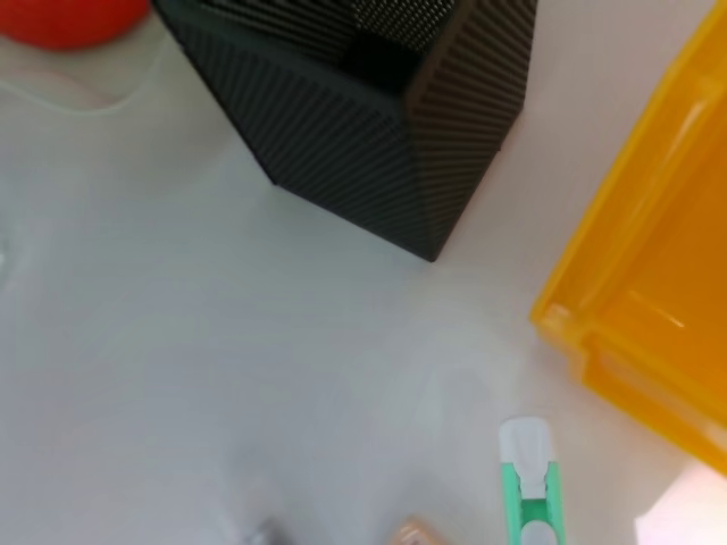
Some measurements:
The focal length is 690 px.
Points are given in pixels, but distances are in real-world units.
(1) Give an estimate of the distance between the spot at <631, 126> and the spot at <534, 232>.
Solution: 53 mm
(2) Let me know the depth of the spot at <631, 126>.
Solution: 250 mm
(3) Would you say the spot at <534, 133> is behind the spot at <308, 134>, depth-wise, from the camera's view? (Y/N)
Solution: Y
(4) what depth is the spot at <446, 72> at
Solution: 159 mm
(5) Find the distance between the spot at <534, 232> and the camera.
Solution: 243 mm
(6) The spot at <435, 520> — depth?
Solution: 220 mm
(7) Give me the depth of the spot at <52, 436>.
Solution: 247 mm
(8) The spot at <534, 133> and the spot at <52, 436>: distance?
Solution: 205 mm
